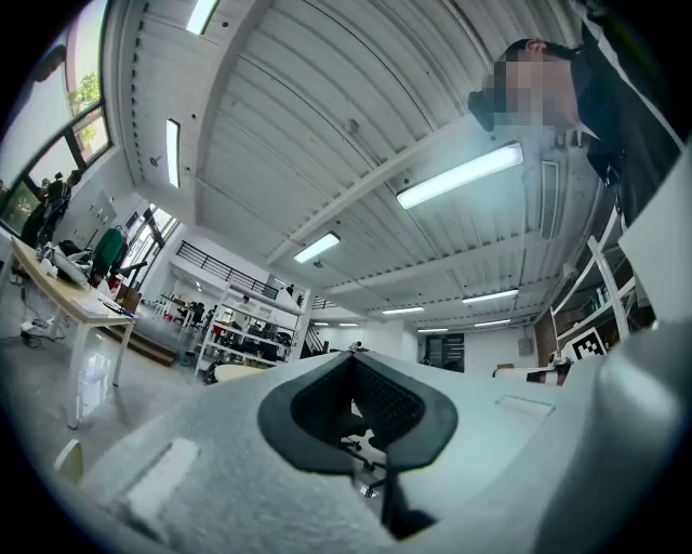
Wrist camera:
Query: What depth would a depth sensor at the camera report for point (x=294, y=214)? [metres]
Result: 2.42 metres.
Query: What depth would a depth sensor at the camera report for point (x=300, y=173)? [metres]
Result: 1.78 metres.
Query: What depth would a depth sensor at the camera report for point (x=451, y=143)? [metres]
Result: 1.07 metres.
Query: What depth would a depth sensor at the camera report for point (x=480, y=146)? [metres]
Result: 1.06 metres.
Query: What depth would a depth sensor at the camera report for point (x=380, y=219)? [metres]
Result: 2.22 metres.
